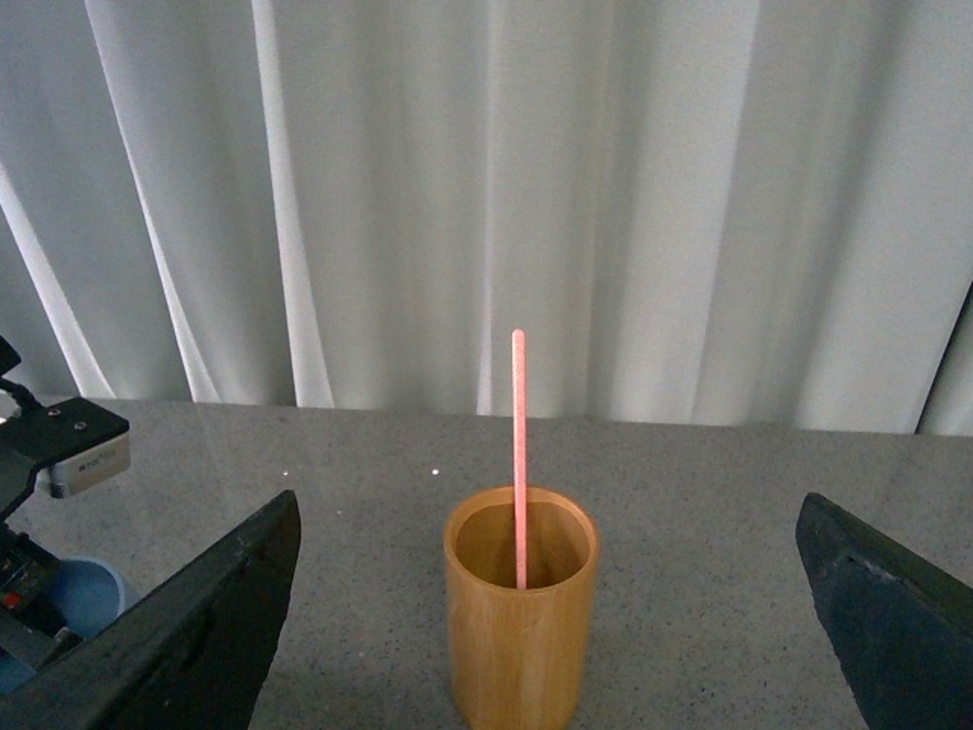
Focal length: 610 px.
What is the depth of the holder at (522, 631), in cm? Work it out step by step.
Actual size ≈ 7.3 cm
Edge pixels: (449, 608), (590, 608)
Size in pixels = 590 - 449 = 141 px
Depth = focal length × actual size / size in pixels = 610 × 7.3 / 141 = 31.6 cm
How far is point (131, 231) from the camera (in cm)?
60.2
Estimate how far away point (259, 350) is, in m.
0.654
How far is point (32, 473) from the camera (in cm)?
26.0
